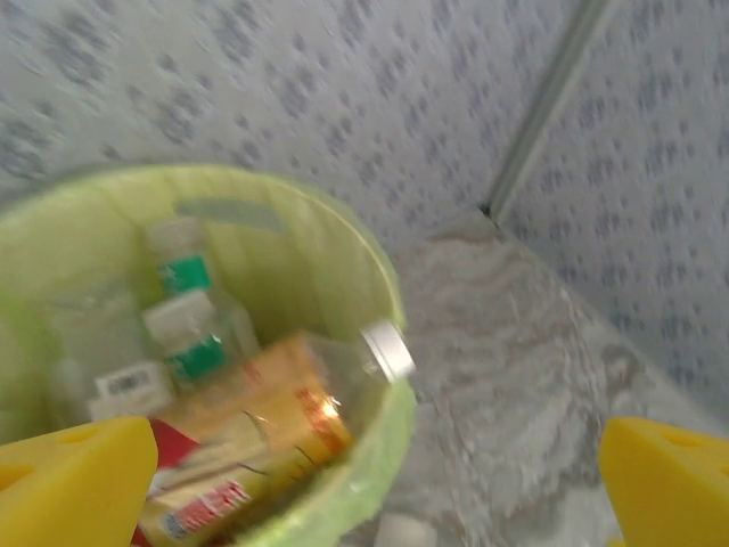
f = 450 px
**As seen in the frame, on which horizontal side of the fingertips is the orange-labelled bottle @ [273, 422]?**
left

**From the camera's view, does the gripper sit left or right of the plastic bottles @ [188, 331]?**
right

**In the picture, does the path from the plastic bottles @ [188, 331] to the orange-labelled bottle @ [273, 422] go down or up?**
down

